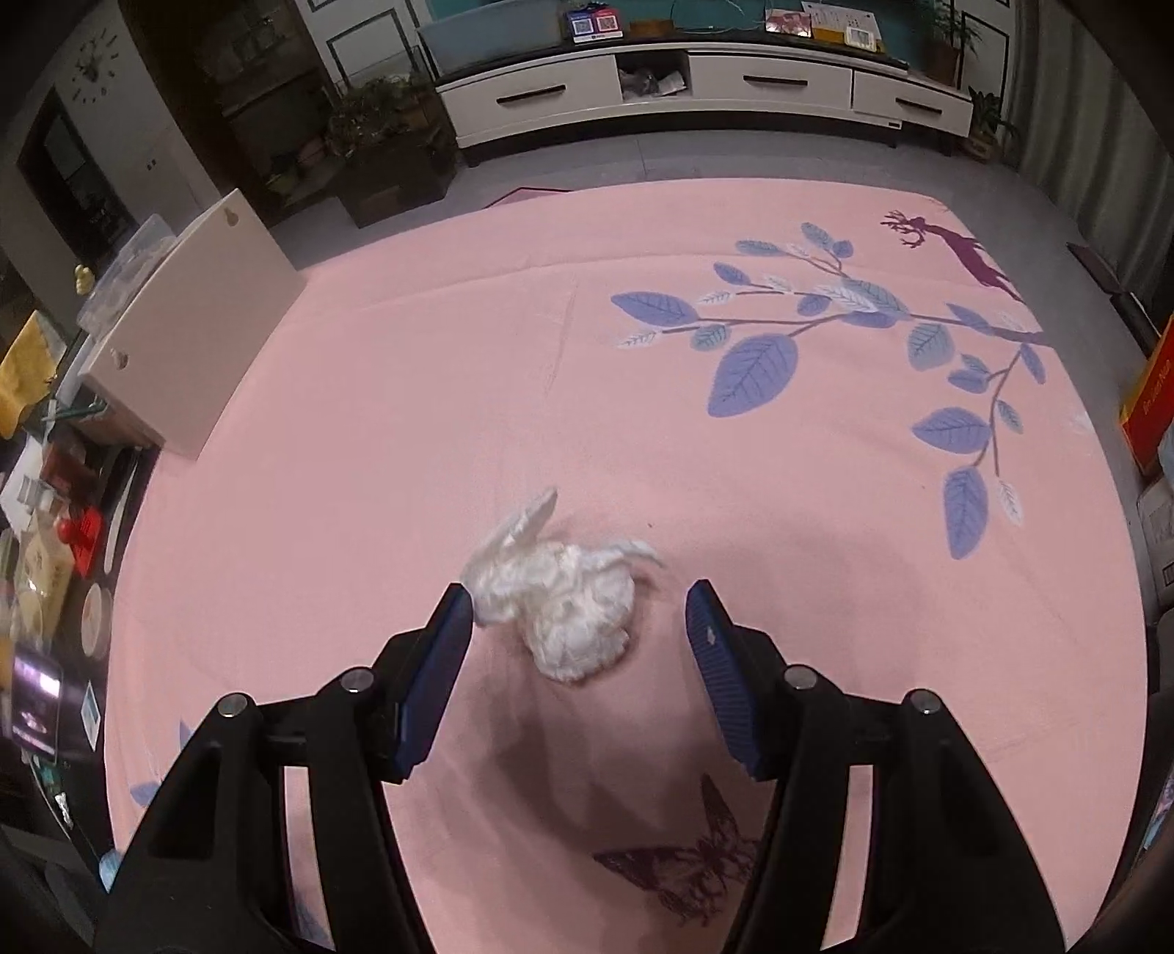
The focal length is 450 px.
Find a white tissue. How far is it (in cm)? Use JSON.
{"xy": [569, 597], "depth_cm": 12.6}
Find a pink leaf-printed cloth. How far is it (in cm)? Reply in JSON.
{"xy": [805, 389], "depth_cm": 17.4}
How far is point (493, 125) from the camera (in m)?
1.188
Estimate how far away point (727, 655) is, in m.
0.084
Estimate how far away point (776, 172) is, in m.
0.996
